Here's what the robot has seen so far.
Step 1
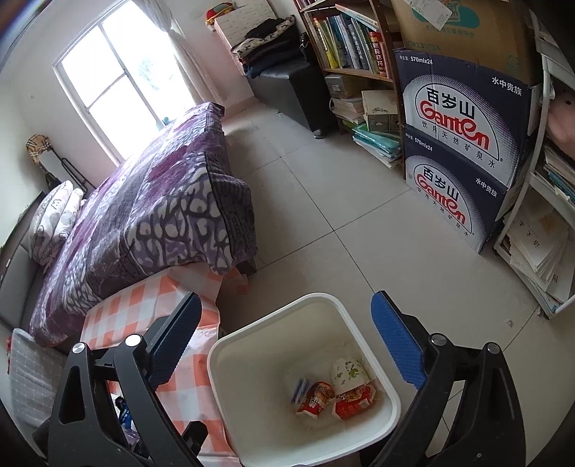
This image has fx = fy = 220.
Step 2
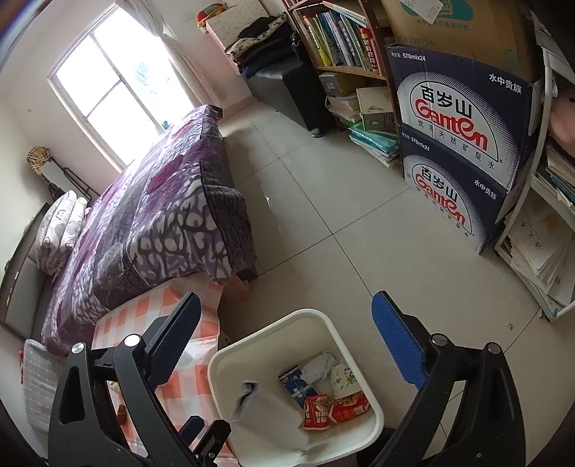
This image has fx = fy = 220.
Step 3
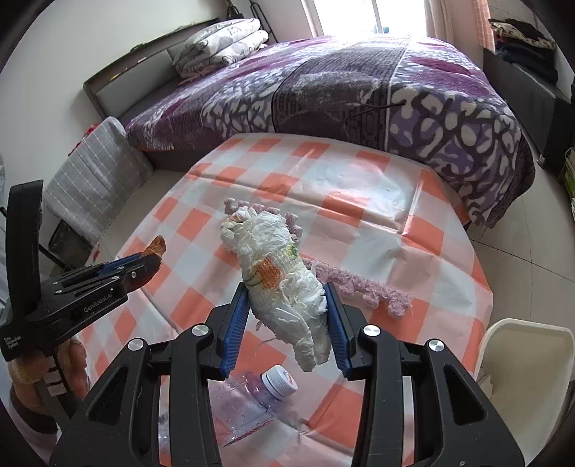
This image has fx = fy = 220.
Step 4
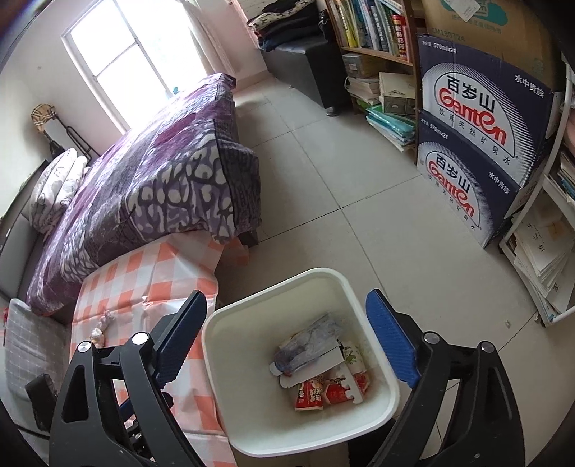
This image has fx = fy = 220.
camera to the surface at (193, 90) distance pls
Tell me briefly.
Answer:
That's 109.2 centimetres.
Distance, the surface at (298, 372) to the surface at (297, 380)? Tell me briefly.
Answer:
Just about 2.0 centimetres.
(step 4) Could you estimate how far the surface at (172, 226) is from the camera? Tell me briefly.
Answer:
Approximately 48.2 centimetres.
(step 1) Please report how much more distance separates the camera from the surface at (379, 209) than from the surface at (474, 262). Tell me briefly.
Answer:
Around 23.3 centimetres deeper.
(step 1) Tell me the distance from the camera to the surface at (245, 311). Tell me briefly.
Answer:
Close to 62.1 centimetres.
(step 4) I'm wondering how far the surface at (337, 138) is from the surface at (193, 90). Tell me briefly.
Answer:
Looks like 97.8 centimetres.
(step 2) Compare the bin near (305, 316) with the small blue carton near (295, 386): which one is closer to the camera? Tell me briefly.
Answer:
The bin, it seems.
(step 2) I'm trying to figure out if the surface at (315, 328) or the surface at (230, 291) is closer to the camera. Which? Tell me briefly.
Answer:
the surface at (315, 328)
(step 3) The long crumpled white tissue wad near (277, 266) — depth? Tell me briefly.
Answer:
That's 10.8 centimetres.
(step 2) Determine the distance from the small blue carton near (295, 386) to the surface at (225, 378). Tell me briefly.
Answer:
Close to 19.8 centimetres.
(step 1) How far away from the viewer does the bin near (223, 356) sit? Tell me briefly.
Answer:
Somewhere near 30.3 centimetres.
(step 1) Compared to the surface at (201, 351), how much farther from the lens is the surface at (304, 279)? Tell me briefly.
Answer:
The gap is 32.8 centimetres.
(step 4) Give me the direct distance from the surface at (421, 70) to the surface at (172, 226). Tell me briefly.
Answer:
Roughly 75.4 centimetres.
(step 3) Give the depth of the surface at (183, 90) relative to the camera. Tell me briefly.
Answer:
111.1 centimetres, roughly.
